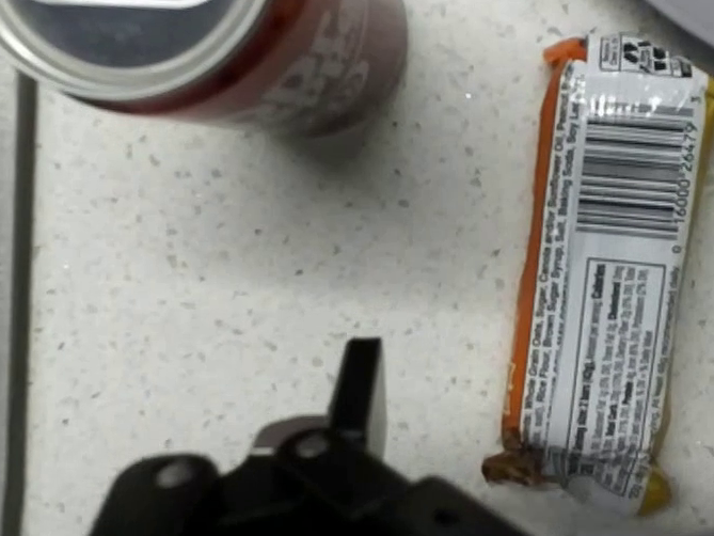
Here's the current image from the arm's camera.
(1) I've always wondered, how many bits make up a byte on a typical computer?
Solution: Eight bits
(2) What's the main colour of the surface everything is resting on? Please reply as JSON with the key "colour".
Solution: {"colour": "off-white"}
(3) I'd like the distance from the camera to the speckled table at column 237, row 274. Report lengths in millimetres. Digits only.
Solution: 233
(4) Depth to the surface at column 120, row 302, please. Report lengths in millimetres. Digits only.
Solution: 242
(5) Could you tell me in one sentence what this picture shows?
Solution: A black gripper hovers over a pale speckled surface with a red can at the upper left and a wrapped snack bar lying label-side up on the right.
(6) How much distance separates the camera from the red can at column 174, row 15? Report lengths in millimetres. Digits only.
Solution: 120
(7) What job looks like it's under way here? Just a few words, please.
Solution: Possibly picking up grocery items
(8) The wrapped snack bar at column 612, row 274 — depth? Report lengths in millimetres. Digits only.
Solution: 185
